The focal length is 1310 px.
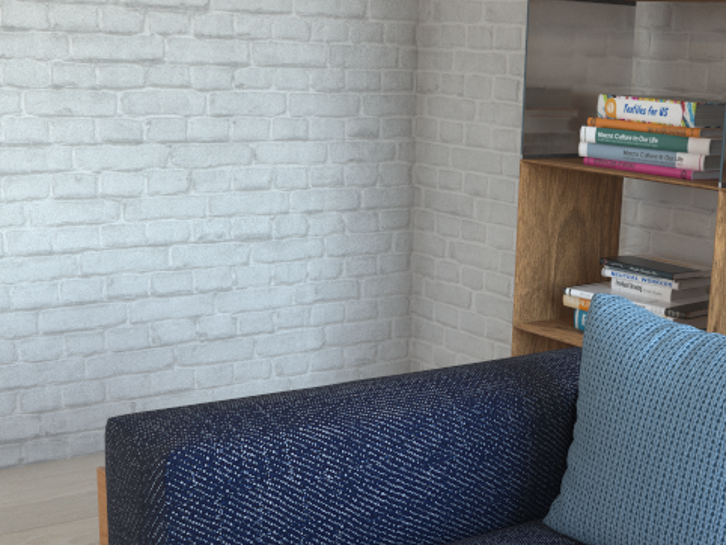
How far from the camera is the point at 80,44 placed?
12.1 feet

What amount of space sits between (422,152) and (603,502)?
2.45 meters

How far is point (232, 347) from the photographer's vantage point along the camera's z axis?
4.09m

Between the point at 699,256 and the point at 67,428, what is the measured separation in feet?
6.03

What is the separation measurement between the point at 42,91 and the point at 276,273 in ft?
2.90

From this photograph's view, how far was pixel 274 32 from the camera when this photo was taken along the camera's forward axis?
4.02 meters

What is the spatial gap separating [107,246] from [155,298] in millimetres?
214

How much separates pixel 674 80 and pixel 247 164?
1317 millimetres

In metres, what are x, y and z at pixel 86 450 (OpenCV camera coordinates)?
(-0.79, 0.52, 3.88)

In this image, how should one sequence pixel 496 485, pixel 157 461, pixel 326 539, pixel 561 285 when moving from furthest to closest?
1. pixel 561 285
2. pixel 496 485
3. pixel 326 539
4. pixel 157 461

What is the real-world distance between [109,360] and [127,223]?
40cm

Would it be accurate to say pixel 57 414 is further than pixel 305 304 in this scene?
No

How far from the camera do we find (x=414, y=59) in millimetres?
4307

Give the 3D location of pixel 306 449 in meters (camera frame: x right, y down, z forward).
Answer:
(-0.09, 0.27, 2.01)

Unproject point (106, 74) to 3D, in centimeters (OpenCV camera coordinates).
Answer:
(-69, -53, 375)

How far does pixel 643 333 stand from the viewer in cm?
204

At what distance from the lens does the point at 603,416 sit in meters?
2.04

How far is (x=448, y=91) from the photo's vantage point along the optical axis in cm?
420

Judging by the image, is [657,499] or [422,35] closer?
[657,499]

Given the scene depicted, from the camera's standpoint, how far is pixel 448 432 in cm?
216

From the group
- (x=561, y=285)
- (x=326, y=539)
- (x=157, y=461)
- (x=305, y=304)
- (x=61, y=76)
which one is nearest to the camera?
(x=157, y=461)

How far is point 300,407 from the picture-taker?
6.82 feet

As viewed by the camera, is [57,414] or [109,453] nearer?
[109,453]
